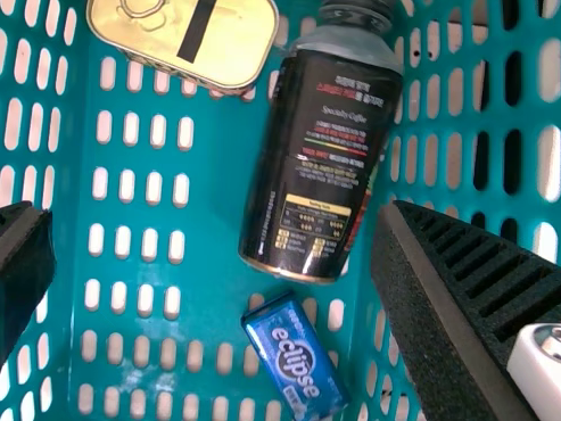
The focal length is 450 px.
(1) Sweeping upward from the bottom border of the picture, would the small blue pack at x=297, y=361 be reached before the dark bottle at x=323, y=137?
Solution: Yes.
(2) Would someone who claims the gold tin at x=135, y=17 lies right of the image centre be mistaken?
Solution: Yes.
